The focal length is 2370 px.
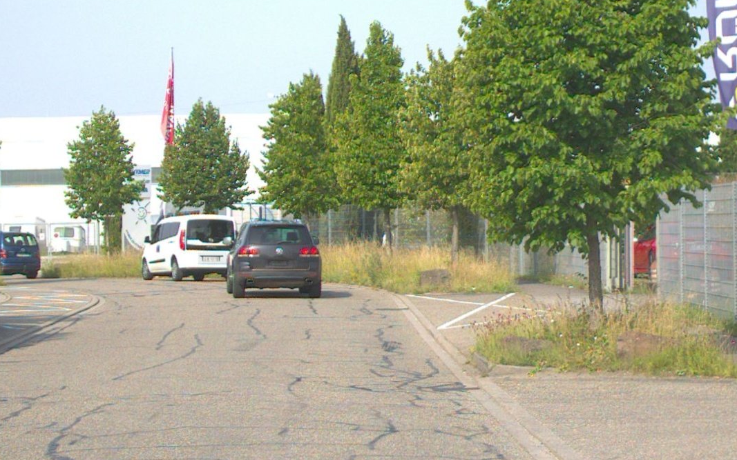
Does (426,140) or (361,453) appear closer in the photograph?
(361,453)

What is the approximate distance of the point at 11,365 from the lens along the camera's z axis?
2937 cm

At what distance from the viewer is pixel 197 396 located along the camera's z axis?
23.3 meters

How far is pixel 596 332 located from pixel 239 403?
19.6 ft

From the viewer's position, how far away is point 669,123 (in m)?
26.8

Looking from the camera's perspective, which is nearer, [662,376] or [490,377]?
[662,376]

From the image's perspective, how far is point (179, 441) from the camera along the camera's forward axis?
1837 cm

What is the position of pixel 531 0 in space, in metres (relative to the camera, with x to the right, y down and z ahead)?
(1.85, -2.60, 27.01)

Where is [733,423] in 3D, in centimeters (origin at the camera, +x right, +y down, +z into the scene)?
(292, 154, 1890)

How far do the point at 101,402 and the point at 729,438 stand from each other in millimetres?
7205

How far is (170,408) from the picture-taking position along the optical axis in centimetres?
2154

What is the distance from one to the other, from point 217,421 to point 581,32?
27.1 ft

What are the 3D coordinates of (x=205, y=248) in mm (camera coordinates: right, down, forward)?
(-4474, 510, 65016)

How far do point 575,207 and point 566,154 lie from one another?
23.5 inches

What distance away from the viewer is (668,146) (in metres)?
26.6

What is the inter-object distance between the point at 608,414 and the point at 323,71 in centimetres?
4875

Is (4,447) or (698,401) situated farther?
(698,401)

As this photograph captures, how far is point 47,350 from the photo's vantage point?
3259 cm

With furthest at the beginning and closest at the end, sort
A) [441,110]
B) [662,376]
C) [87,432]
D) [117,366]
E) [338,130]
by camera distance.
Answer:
1. [338,130]
2. [441,110]
3. [117,366]
4. [662,376]
5. [87,432]

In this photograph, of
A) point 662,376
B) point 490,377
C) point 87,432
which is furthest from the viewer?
point 490,377

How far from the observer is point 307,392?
2362cm

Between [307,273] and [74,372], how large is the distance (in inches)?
906

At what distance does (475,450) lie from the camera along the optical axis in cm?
1770
